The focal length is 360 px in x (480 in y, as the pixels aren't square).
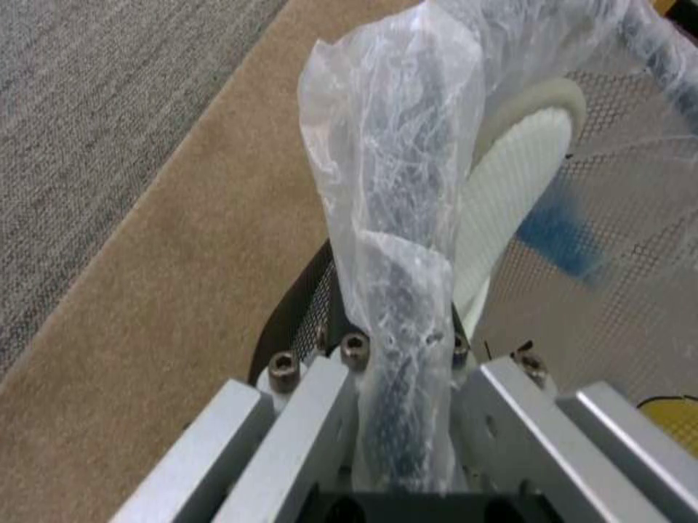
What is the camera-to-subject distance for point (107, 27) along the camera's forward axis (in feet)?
1.530

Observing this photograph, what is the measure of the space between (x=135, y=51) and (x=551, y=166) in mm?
517

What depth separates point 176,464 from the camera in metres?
0.066

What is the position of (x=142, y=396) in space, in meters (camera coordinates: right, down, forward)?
(-0.196, 0.092, 0.330)

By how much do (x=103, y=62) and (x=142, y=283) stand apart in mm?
247

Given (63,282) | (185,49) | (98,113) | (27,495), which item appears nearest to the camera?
(27,495)

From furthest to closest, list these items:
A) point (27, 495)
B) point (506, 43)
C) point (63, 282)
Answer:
point (63, 282), point (27, 495), point (506, 43)

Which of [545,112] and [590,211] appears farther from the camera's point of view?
[590,211]

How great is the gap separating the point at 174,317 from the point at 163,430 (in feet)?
0.274

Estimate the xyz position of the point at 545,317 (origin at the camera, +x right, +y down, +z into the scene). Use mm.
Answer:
(128, 25, 234)

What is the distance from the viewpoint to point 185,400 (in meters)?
0.340

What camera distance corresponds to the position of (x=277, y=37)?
21.49 inches

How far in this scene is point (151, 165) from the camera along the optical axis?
1.378 ft

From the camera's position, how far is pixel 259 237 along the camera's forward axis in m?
0.421

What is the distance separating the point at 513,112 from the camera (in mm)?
132

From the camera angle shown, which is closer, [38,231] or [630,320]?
[630,320]

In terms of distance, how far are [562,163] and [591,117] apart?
2.6 cm

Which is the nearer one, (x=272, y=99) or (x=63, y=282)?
(x=63, y=282)

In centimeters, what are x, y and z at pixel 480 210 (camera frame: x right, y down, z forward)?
(5.7, -1.9, 15.7)

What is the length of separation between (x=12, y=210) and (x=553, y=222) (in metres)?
0.490

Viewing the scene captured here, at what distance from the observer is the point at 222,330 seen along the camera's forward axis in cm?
37.2

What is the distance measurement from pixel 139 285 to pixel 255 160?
17.7 cm

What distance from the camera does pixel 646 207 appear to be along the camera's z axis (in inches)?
6.98
